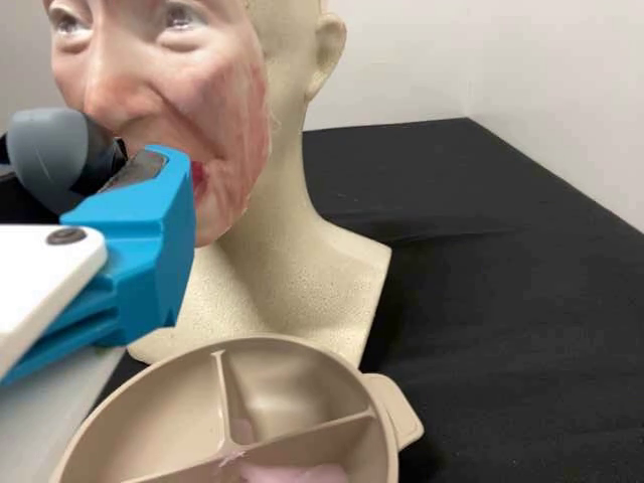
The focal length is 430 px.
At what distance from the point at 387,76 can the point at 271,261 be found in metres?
0.689

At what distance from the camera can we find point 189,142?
225 millimetres

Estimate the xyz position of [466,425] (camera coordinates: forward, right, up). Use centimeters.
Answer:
(28.7, 9.0, -12.5)

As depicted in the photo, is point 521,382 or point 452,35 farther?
point 452,35

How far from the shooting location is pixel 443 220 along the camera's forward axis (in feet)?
1.736

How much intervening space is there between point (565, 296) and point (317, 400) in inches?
9.83

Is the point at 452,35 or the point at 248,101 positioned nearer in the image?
the point at 248,101

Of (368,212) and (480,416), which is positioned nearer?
(480,416)

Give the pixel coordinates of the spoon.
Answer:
(59, 148)

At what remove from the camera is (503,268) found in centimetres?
43.5

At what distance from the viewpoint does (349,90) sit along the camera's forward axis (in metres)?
0.904

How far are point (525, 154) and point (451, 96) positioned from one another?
0.266 meters

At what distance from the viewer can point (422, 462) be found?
0.877 feet

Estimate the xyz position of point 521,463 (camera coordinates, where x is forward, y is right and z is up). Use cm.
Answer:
(26.3, 11.6, -13.7)

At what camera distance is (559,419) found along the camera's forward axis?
28.7 cm

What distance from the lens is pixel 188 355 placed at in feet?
0.956

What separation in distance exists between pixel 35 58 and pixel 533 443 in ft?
3.206

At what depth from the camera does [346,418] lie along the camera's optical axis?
247mm
